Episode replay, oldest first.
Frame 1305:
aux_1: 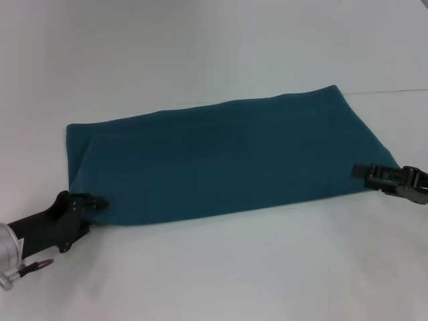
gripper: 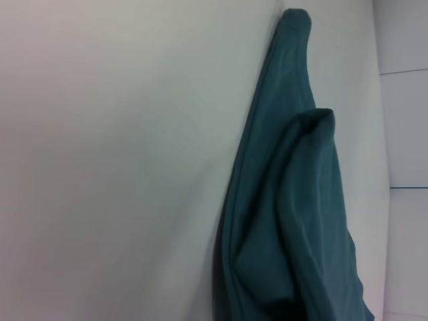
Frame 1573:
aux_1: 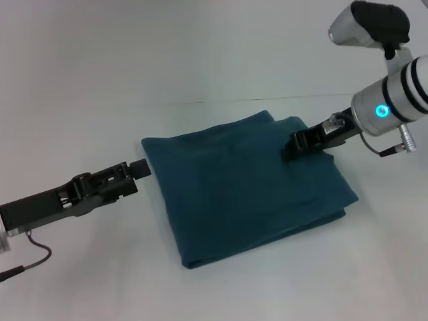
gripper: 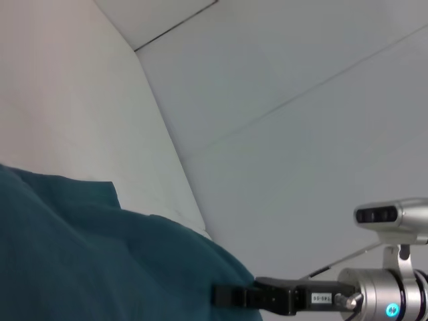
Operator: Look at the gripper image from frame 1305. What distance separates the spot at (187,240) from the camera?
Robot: 16.0 centimetres.
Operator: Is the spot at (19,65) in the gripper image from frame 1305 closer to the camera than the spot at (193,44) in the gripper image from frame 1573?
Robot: Yes.
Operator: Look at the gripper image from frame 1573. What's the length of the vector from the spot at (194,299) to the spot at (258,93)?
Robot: 66.9 centimetres.
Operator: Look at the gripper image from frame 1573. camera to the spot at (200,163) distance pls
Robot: 97.4 centimetres.
